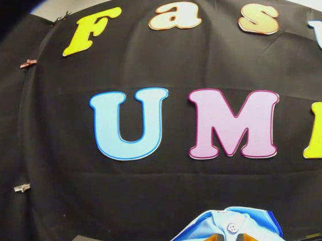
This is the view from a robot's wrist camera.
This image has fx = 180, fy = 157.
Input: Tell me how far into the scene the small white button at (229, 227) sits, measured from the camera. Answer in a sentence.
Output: It's roughly 112 millimetres from the lens.
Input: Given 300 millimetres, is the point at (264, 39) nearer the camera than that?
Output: No
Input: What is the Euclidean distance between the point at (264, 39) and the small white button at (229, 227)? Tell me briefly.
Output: Roughly 854 millimetres in a straight line.
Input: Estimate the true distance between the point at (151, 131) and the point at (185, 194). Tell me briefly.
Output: Around 331 millimetres, point to point.
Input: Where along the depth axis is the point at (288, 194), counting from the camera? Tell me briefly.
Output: 606 millimetres from the camera.
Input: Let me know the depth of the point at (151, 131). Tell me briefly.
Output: Depth: 731 millimetres.
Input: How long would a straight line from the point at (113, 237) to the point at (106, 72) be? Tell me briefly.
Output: ~912 millimetres
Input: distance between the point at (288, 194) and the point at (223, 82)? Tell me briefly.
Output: Estimated: 650 millimetres.
